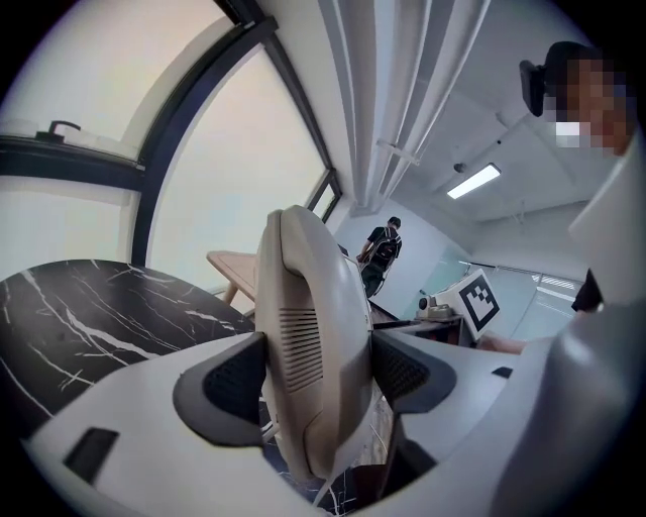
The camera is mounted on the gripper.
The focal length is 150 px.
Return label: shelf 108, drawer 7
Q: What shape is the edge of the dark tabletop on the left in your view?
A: The tabletop has a rounded, curved edge.
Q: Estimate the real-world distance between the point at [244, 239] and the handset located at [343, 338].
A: around 135 cm
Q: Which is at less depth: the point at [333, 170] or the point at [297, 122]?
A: the point at [297, 122]
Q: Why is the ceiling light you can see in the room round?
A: The lit ceiling light isn't round; it is a long rectangular panel.
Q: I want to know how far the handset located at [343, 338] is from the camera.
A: around 9 cm
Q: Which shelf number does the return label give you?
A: Shelf 108
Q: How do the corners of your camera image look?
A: Dark, with black vignetting
